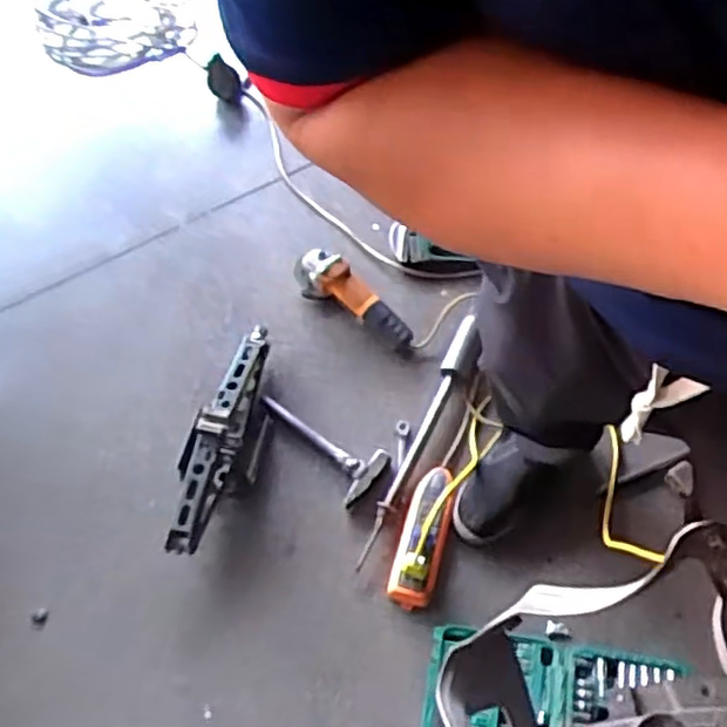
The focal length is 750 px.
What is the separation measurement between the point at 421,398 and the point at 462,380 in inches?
3.28

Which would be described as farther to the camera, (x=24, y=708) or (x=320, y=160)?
(x=24, y=708)

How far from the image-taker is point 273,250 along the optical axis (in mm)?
1552

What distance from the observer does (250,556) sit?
1240 millimetres

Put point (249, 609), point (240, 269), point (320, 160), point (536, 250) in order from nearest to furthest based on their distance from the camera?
point (536, 250)
point (320, 160)
point (249, 609)
point (240, 269)

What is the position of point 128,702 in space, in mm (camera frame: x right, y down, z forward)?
(-418, 607, 1415)

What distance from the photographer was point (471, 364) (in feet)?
4.533

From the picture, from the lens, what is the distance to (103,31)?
1952 millimetres

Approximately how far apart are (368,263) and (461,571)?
0.627 meters

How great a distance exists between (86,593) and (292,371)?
0.490 meters

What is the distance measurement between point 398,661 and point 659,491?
20.13 inches

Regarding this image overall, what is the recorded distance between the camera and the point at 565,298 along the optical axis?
530 millimetres

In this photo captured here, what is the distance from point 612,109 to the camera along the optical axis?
0.233 m

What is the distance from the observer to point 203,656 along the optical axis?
118.8 centimetres

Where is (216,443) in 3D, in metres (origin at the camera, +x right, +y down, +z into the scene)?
(-0.240, 0.131, 1.271)

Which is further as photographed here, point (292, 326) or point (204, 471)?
point (292, 326)

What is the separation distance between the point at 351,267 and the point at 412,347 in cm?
19.5

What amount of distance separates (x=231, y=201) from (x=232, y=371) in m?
0.507

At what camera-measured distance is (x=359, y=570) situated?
1217 millimetres

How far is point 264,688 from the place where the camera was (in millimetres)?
1160

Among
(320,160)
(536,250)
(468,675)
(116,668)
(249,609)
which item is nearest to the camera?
(536,250)

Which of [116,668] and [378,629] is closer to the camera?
[378,629]

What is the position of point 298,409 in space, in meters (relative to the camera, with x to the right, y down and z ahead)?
(-0.112, 0.080, 1.337)
